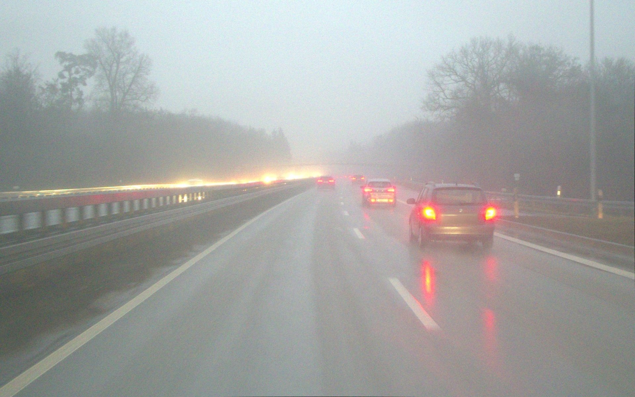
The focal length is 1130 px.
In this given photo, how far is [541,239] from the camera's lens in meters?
23.2

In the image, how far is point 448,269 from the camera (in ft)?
76.9

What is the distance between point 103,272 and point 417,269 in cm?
793

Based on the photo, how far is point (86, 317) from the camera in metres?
12.2

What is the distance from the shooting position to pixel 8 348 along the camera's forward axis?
971cm

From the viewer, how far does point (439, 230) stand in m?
23.4

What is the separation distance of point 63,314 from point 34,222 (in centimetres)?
295

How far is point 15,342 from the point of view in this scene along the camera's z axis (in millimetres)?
10176

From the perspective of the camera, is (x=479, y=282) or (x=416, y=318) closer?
(x=416, y=318)

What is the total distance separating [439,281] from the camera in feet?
76.7

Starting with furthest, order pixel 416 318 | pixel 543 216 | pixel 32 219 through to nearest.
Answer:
pixel 543 216 > pixel 32 219 > pixel 416 318

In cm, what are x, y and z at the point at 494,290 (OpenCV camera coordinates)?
(368, 195, 2326)

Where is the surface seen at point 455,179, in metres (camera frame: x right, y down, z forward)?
(2.88, -0.30, 23.33)

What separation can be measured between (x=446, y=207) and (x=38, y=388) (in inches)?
629

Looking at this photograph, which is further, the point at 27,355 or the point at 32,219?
the point at 32,219

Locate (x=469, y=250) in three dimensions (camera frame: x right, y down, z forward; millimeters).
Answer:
(3177, 1154, 23303)

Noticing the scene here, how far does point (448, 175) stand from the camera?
76.8 feet

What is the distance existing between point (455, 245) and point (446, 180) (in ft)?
4.44

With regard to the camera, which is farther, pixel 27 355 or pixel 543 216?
pixel 543 216

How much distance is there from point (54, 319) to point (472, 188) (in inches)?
500

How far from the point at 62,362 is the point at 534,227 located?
50.2ft

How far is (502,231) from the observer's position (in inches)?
916

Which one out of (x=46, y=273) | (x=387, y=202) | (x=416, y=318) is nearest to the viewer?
(x=416, y=318)
